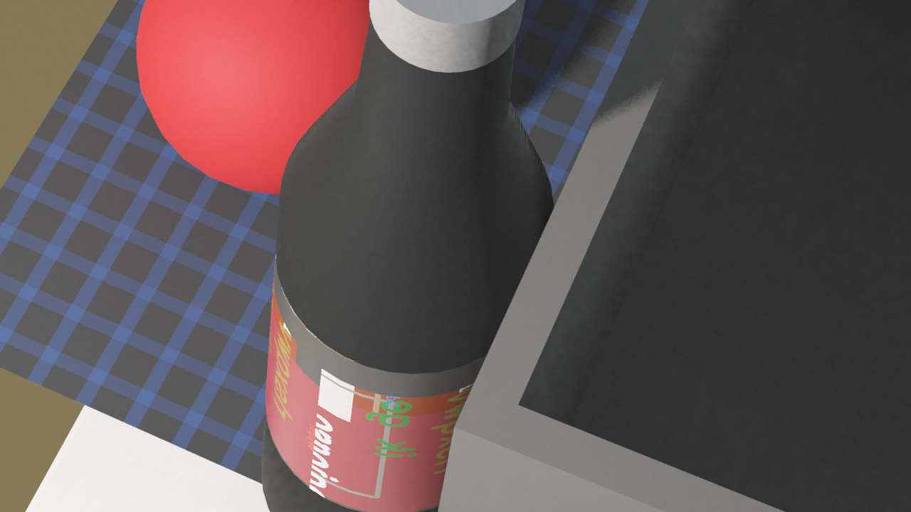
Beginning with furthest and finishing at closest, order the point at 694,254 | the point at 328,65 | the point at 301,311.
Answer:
1. the point at 694,254
2. the point at 328,65
3. the point at 301,311

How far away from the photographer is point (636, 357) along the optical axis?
31.32 inches

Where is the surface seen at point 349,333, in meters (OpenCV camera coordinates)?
(-0.023, 0.017, 0.652)

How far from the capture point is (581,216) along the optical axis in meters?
0.621

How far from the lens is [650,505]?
1.936 feet

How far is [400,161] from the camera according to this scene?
612 mm

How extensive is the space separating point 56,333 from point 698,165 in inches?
7.13

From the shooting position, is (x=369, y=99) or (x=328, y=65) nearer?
(x=369, y=99)

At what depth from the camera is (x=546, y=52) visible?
843 mm

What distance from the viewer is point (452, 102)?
0.593m

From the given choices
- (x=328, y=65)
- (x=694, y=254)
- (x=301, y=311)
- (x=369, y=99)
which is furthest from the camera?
(x=694, y=254)

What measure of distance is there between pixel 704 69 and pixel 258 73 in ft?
0.369

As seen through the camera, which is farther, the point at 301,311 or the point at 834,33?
the point at 834,33

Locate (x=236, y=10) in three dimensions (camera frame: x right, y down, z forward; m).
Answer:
(-0.055, -0.062, 0.761)

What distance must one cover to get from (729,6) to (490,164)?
0.529 ft

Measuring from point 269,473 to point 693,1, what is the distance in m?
0.179

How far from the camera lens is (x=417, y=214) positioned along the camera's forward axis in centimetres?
62.1

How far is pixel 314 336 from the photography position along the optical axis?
66.3 cm

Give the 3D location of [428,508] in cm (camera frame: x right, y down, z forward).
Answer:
(-0.7, 6.1, 72.7)

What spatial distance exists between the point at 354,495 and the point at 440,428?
0.135 ft

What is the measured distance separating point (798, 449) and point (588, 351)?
75 millimetres

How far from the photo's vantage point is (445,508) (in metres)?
0.627
